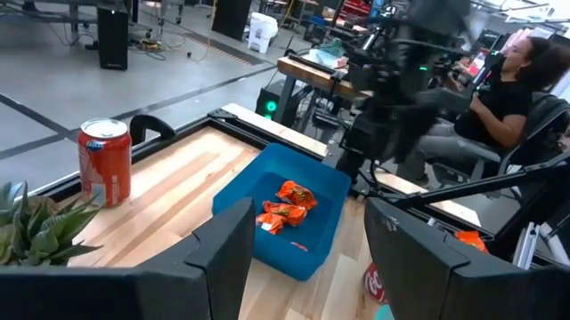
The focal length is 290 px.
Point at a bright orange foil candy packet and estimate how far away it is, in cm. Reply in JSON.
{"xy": [294, 194], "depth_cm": 56.8}
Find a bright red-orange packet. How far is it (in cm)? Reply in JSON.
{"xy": [272, 221], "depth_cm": 47.1}
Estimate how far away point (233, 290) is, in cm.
7.6
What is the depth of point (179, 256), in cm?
6.2
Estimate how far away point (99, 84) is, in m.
2.630
